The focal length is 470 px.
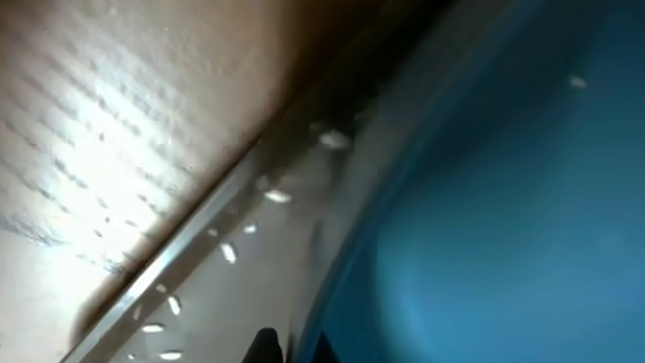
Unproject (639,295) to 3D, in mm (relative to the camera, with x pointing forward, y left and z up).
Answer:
(139, -89, -32)

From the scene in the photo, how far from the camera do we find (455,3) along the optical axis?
0.120 metres

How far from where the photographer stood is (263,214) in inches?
5.42

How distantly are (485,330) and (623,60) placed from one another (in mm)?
75

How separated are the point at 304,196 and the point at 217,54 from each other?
46 mm

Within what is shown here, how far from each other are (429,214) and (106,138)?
0.286ft

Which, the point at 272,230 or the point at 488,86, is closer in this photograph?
the point at 488,86

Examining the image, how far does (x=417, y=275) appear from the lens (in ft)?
0.404

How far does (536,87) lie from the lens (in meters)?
0.114

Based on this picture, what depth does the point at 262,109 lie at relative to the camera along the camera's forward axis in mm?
126

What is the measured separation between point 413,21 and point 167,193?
80 mm

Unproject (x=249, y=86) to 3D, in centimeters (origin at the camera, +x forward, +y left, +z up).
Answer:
(12.3, 1.9, 2.5)

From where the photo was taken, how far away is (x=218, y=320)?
152mm

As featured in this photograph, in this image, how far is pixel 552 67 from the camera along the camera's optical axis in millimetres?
112

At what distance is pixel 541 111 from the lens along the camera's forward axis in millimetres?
116

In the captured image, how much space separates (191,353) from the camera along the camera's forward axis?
15.6 cm

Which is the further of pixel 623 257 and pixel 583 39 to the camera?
pixel 623 257

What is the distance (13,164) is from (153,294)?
56 millimetres

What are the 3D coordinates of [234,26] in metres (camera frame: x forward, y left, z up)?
(0.116, 0.022, 0.038)

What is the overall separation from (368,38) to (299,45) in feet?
0.057
